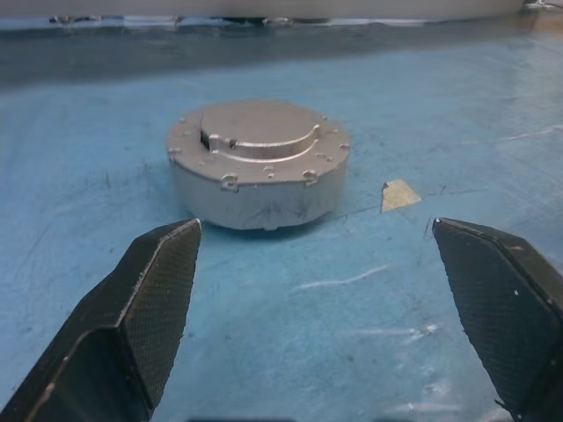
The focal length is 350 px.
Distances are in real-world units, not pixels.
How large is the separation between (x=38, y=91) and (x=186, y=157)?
0.266m

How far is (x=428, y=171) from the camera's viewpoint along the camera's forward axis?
0.226 meters

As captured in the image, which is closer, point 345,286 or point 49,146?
point 345,286

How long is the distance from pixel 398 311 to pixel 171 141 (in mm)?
128

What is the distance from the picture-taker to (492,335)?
75 millimetres

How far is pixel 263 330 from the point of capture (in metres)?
0.129

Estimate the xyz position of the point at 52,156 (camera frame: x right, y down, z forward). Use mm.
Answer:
(-152, -36, 228)

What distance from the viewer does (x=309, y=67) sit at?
411mm

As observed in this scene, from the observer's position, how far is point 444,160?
239mm

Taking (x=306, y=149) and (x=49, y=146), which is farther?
(x=49, y=146)

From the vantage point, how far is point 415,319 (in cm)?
13.5

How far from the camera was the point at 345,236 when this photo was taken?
173 millimetres

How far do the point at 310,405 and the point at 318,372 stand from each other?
0.038 feet

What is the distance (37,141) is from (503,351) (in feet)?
0.956

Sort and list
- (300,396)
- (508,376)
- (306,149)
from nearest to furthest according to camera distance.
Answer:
1. (508,376)
2. (300,396)
3. (306,149)

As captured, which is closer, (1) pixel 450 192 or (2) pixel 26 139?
(1) pixel 450 192

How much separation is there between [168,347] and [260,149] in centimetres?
10.1

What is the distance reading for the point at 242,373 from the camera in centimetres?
11.5

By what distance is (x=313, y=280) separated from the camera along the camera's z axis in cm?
14.9

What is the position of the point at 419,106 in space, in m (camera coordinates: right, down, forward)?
(0.127, -0.098, 0.321)

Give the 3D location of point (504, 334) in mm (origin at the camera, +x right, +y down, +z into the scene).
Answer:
(46, 25, 70)

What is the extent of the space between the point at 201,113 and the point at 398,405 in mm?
164

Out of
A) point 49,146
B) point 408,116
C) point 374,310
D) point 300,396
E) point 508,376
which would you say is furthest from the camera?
point 408,116
